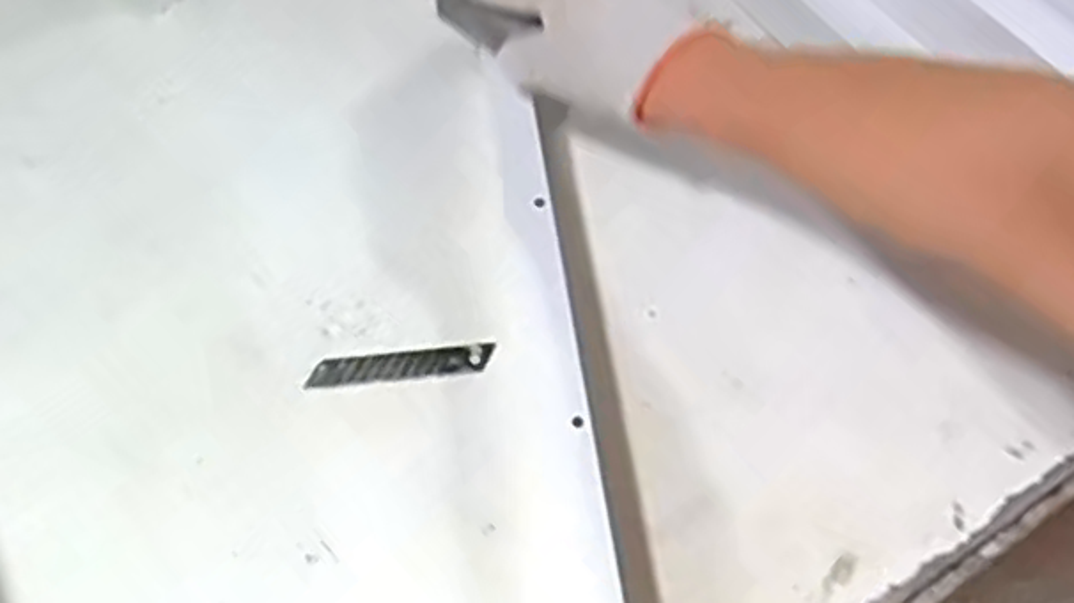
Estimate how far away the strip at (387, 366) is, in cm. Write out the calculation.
Endpoints: (309, 376), (491, 357)
Actual span ≈ 9.9 cm
Span in pixels = √((491 - 309)² + (376 - 357)²) = 183 px
Focal length ≈ 1010 px
Distance = focal length × actual span / span in pixels = 1010 × 9.9 / 183 = 54.6 cm
